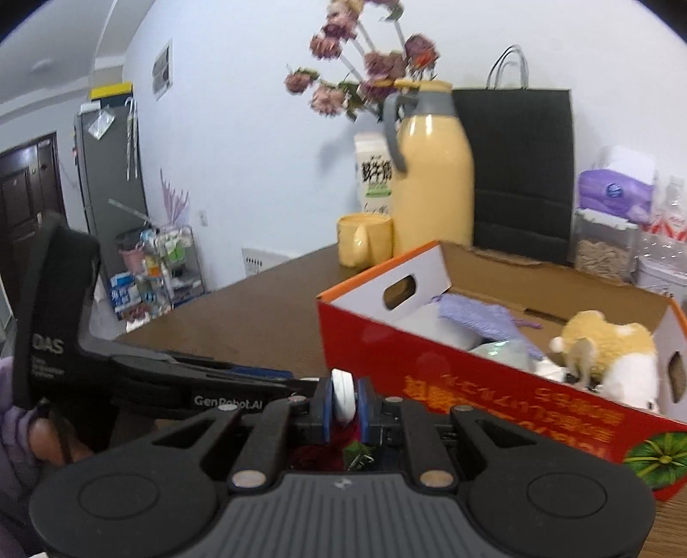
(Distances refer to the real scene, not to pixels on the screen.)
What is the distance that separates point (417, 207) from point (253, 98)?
918 millimetres

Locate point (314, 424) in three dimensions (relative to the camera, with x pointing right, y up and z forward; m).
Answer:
(-0.009, -0.034, 0.090)

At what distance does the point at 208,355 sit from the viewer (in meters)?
0.331

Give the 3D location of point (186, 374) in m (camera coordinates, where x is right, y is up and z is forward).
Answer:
(-0.067, -0.027, 0.122)

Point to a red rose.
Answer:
(318, 455)

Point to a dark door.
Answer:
[22,193]

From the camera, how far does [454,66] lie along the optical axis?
52.1 centimetres

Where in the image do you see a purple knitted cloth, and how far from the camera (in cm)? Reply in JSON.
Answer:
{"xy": [481, 320], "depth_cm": 25.4}

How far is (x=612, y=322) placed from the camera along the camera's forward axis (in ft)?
0.914

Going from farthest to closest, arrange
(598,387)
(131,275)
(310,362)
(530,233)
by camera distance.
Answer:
(131,275)
(530,233)
(310,362)
(598,387)

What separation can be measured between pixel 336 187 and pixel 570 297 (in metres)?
0.736

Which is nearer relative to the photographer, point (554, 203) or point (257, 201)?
point (554, 203)

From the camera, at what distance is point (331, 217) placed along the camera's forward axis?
951 mm

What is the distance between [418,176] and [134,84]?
2744 mm

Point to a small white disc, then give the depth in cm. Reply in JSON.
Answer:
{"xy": [344, 395], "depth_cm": 12.5}

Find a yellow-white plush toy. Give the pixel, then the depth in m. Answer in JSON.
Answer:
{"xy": [610, 344], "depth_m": 0.205}

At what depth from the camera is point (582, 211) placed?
38.8cm

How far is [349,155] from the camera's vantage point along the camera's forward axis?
81.7 cm

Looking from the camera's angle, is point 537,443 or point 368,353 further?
point 368,353

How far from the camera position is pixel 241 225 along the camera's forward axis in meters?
1.310

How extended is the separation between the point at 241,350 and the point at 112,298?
2.372m

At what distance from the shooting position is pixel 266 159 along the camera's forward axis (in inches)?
41.14
